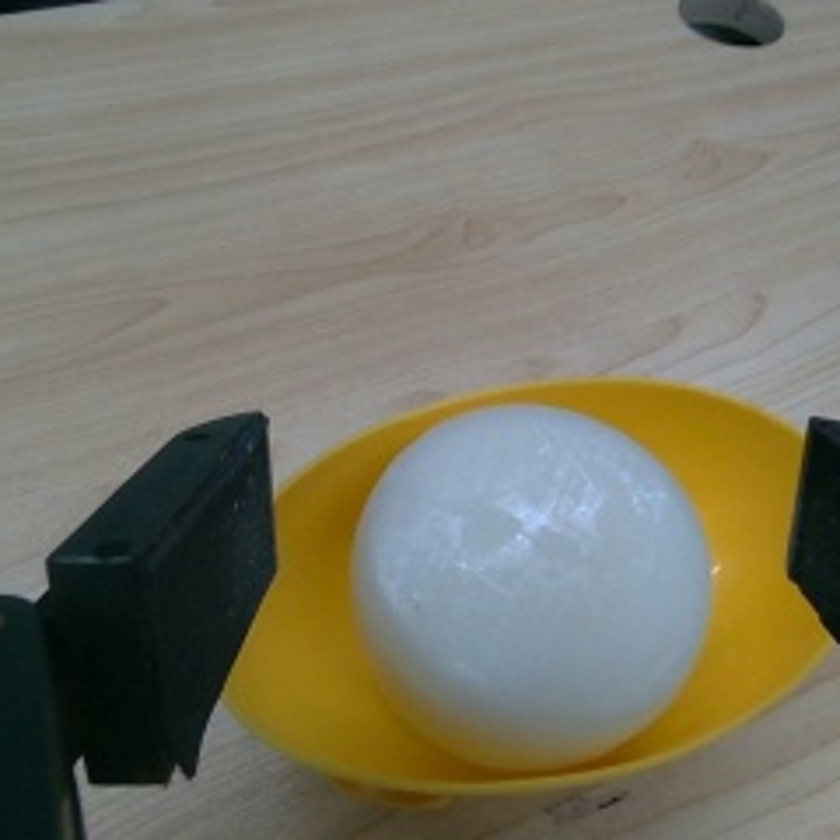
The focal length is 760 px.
Operator: Estimate the true distance between the white ball at (533, 558) and the yellow bowl at (306, 698).
Robot: Around 5.1 cm.
Operator: What width must the gripper clear to close on the white ball?
Robot: Around 6.2 cm.
Operator: What's the range from the camera to the yellow bowl?
Robot: Around 14.1 cm.
